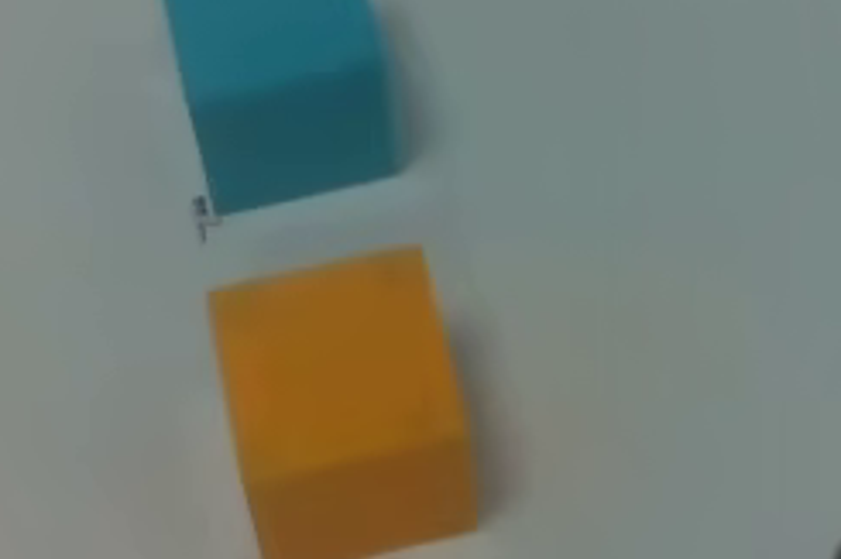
After a horizontal flip of this frame, like a selfie preview, where would the blue cube near (269, 8) appear: left or right? right
Would a line sliding down from the top of the photo reach the blue cube near (269, 8) before the orange block near (344, 402)? yes
